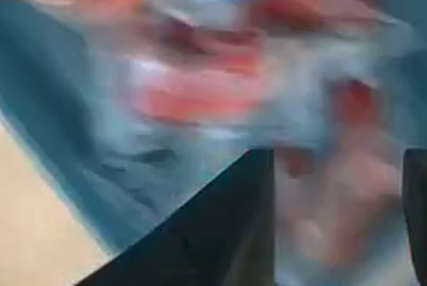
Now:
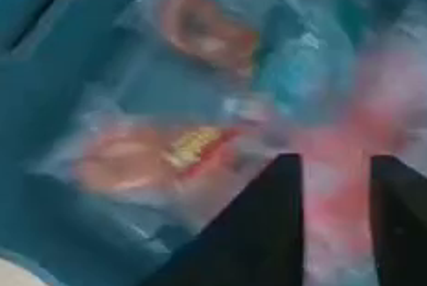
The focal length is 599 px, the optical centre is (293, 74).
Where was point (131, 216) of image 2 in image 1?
[49, 32]
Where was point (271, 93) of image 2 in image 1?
out of view
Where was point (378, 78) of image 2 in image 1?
out of view
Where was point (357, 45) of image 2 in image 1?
out of view
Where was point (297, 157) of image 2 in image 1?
on the gripper
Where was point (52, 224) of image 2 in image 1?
out of view
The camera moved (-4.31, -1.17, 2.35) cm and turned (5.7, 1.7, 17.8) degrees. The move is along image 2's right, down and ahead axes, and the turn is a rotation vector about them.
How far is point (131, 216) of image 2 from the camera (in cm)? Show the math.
Match in image 1: (49, 32)
Lens distortion: small
Without the rotation = (49, 32) rotated by (-5.7, -1.7, -17.8) degrees = (35, 171)
Disparity in x = 35 - 131 = -96 px
Pixels from centre = 35 - 293 = -258 px
Depth = (focal length * move right - pixels from centre * move ahead) / disparity = (599 * (-4.31) - (-258) * 2.35) / (-96) = (-2581.69 - (-606.3)) / (-96) = -1975.39 / (-96) = 20.6 cm
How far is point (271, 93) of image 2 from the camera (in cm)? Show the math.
Match in image 1: out of view, so can't triangulate
Estimated depth: about 18.0 cm
